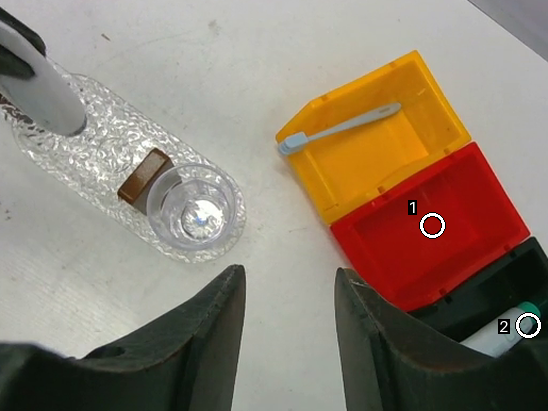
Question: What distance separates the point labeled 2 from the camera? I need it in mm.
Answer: 459

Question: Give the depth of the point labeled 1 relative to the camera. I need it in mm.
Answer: 506

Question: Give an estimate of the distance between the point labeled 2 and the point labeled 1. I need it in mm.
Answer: 157

